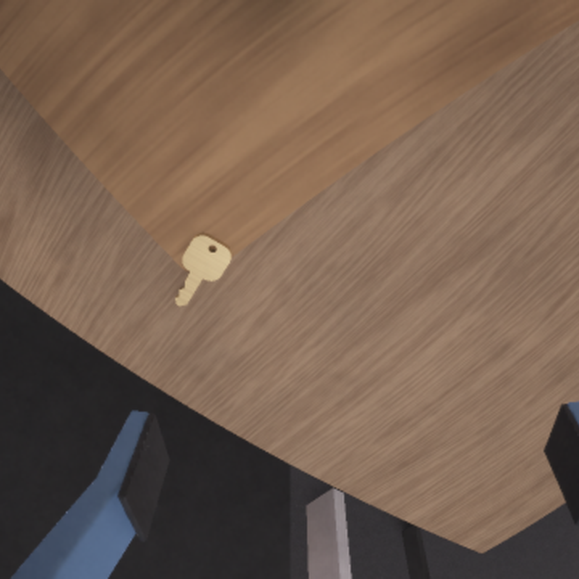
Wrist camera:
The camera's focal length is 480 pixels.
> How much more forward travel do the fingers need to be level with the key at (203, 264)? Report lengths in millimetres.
111
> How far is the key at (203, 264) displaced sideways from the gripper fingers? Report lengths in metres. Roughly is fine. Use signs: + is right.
-0.07
